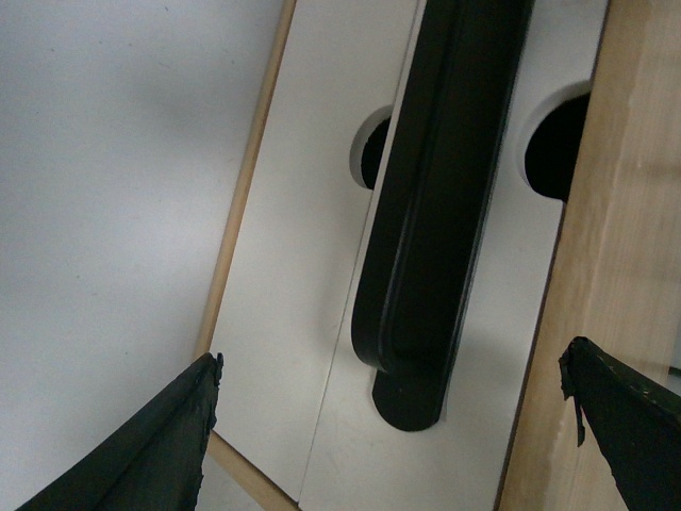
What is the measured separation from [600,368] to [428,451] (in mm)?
66

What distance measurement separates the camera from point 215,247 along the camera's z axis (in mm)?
269

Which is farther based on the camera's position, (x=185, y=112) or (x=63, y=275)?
(x=185, y=112)

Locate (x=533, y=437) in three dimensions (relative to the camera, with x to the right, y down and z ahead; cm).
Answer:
(5.3, 4.9, 11.6)

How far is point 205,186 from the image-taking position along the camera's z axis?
0.260m

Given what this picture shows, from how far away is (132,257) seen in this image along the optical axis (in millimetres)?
235

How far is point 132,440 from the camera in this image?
71mm

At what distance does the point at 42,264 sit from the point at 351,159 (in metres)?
0.159

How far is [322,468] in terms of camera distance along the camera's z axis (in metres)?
0.164

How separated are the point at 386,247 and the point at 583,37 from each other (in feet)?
0.280

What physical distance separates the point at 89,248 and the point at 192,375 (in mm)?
167

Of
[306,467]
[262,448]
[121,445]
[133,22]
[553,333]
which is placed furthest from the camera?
[133,22]

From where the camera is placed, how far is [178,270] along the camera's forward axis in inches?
10.01

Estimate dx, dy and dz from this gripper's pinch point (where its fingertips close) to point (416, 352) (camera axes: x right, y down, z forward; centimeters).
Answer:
(1.7, 0.7, 3.7)

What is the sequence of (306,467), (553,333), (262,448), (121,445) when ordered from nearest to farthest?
(121,445), (553,333), (306,467), (262,448)

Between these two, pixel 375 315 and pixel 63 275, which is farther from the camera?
pixel 63 275

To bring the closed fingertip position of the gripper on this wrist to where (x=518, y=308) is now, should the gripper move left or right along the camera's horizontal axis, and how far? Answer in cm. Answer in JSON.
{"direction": "right", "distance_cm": 4.4}

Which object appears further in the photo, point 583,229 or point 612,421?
point 583,229

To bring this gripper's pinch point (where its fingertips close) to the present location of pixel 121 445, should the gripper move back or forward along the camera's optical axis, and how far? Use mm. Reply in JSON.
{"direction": "back", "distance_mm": 30}

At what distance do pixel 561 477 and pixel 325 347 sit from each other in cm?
9.3

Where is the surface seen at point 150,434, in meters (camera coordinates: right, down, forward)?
(-0.033, 0.030, 0.072)

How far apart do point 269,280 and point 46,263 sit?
0.360ft

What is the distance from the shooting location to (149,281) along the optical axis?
0.797ft

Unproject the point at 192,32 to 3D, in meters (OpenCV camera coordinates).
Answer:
(-0.086, -0.132, 0.243)

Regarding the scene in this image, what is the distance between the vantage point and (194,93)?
0.248 metres

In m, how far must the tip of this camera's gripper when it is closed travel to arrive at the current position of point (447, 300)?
0.047

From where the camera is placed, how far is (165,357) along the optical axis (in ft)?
0.836
